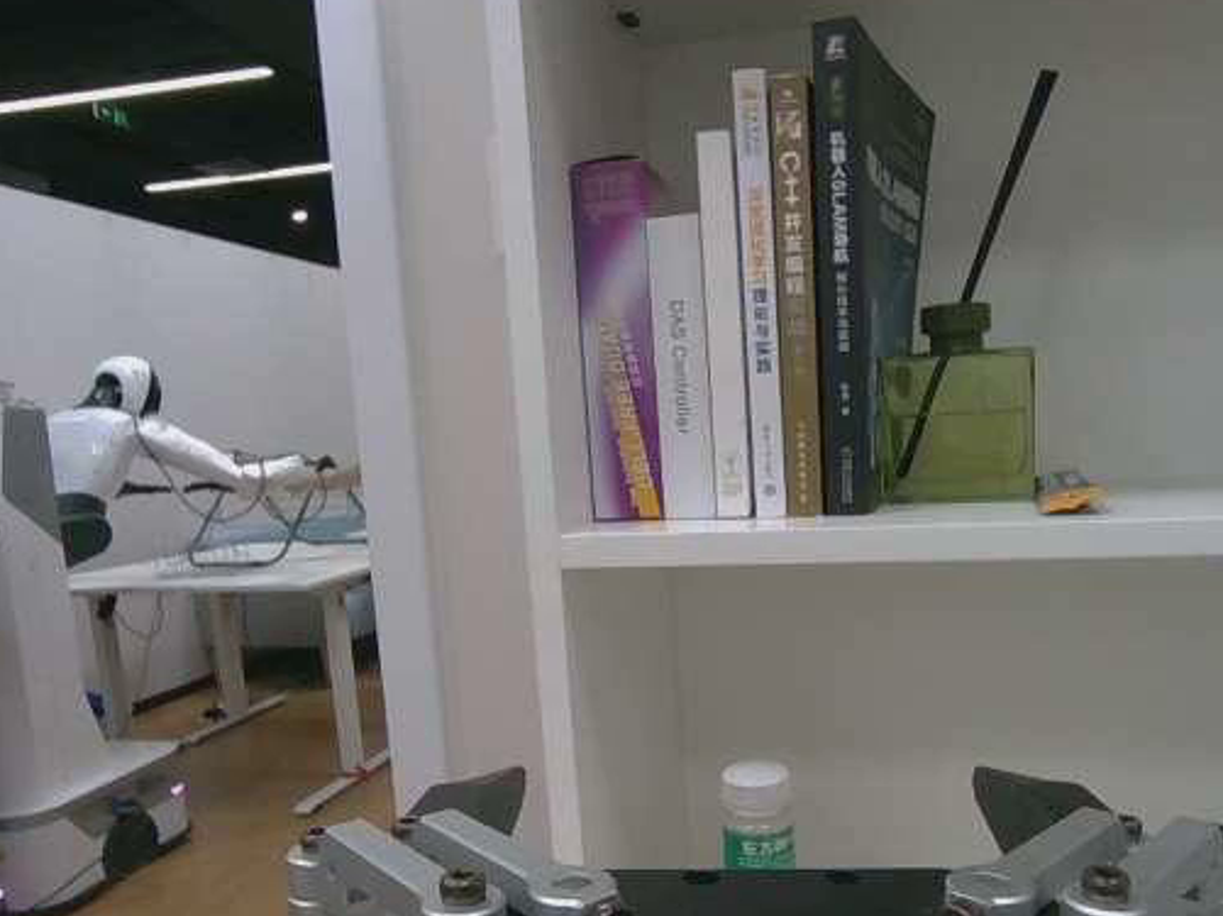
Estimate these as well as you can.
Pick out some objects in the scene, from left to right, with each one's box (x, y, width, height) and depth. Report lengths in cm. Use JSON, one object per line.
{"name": "white table", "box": [68, 545, 320, 271], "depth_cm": 294.5}
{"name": "book", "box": [571, 156, 91, 364], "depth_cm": 54.0}
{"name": "book", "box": [647, 215, 68, 303], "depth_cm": 53.7}
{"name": "book", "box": [696, 129, 56, 389], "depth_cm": 53.0}
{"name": "white bottle green label", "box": [723, 826, 73, 44], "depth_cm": 54.1}
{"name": "book", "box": [732, 68, 54, 450], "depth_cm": 52.0}
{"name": "book", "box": [769, 73, 54, 442], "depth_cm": 50.4}
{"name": "book", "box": [813, 17, 122, 496], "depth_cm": 52.9}
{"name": "green glass diffuser bottle", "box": [879, 303, 156, 200], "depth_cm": 57.2}

